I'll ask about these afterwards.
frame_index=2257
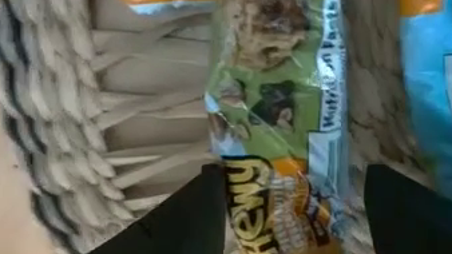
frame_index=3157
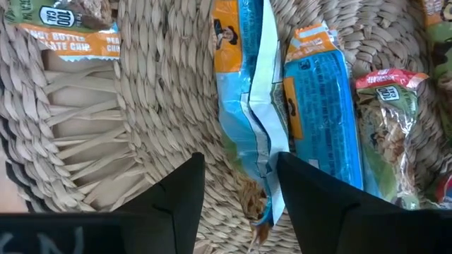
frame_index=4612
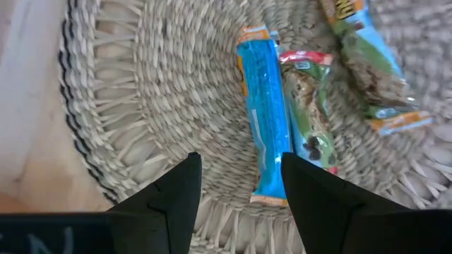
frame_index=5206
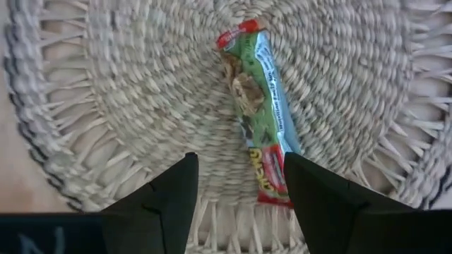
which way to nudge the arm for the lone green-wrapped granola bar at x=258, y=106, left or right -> right
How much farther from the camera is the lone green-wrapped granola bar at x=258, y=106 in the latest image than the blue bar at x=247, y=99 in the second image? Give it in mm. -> 49
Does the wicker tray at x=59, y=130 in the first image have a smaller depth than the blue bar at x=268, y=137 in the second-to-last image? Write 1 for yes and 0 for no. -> 1
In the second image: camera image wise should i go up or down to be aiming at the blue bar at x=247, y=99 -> up
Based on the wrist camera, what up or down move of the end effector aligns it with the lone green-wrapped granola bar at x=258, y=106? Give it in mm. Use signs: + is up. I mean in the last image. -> 15
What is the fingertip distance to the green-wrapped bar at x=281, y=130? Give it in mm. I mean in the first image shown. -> 22
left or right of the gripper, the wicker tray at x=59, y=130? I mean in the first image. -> left
